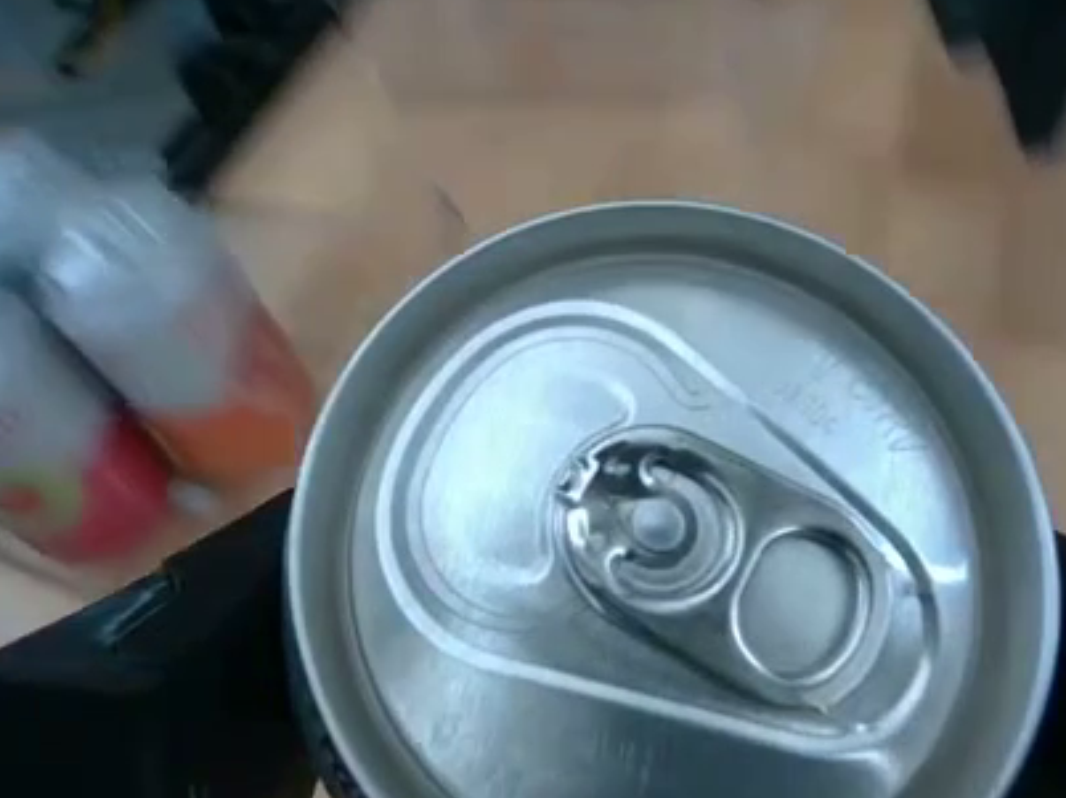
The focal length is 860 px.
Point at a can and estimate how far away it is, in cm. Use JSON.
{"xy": [674, 589], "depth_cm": 7.7}
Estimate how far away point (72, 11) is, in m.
2.775
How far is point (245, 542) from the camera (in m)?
0.081
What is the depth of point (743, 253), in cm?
9.2
